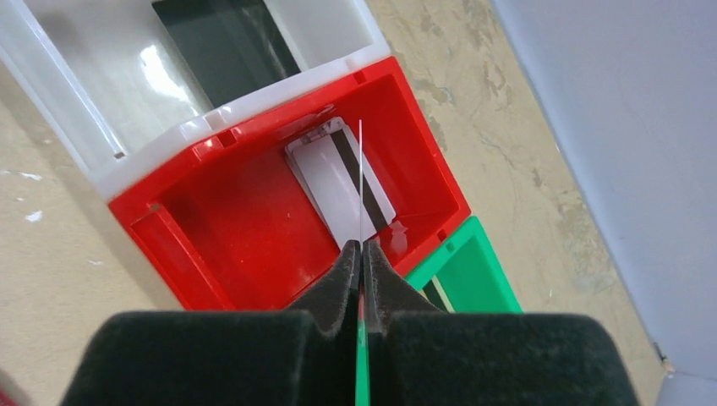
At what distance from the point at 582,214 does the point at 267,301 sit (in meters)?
0.428

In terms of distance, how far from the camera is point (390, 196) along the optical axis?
30.3cm

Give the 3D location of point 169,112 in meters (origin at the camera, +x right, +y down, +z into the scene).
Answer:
(-0.124, -0.062, 0.231)

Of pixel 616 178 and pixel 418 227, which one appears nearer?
pixel 418 227

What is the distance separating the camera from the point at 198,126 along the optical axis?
0.552 feet

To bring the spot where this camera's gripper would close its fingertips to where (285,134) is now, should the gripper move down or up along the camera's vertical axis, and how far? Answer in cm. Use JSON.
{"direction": "up", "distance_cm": 6.1}

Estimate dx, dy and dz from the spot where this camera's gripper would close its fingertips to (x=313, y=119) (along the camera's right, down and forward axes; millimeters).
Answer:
(-32, -72, 84)

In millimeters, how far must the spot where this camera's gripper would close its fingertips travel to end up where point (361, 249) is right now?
18

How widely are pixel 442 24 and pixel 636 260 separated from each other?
0.431 meters

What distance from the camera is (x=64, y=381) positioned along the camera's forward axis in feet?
0.630

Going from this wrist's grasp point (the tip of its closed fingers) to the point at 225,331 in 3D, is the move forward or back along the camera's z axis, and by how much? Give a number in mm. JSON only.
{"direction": "back", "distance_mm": 117}

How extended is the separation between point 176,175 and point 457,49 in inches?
12.89

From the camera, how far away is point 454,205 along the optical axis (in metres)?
0.254

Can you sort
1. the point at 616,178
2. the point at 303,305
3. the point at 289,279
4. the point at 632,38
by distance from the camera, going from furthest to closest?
the point at 616,178 > the point at 632,38 > the point at 289,279 > the point at 303,305

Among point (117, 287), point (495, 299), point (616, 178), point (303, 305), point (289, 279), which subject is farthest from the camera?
point (616, 178)

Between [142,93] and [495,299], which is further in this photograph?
[495,299]

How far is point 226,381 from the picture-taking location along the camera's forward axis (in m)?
0.030

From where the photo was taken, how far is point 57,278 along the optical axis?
0.639 feet

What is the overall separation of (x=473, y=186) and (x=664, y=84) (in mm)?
236

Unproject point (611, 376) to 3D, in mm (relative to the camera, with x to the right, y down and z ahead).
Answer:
(20, 14, 30)

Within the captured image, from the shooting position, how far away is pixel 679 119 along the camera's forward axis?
39.7 centimetres

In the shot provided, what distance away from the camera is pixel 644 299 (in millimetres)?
540

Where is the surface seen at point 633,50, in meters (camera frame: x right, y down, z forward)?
(0.288, -0.171, 0.390)

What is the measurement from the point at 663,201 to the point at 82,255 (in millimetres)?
589

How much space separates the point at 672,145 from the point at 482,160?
230mm

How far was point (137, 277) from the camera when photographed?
21.4 cm

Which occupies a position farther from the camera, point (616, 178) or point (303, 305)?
point (616, 178)
